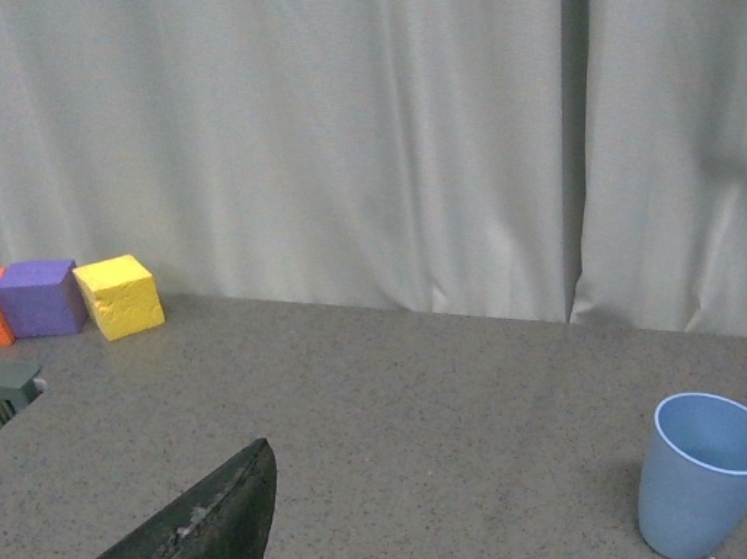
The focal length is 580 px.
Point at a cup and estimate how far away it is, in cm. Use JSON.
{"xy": [705, 473], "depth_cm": 33.9}
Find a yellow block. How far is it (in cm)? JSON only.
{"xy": [120, 297], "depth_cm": 60.2}
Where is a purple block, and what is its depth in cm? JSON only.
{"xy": [42, 297], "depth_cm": 59.2}
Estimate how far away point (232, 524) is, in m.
0.080
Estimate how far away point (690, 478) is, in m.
0.346
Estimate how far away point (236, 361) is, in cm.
59.4
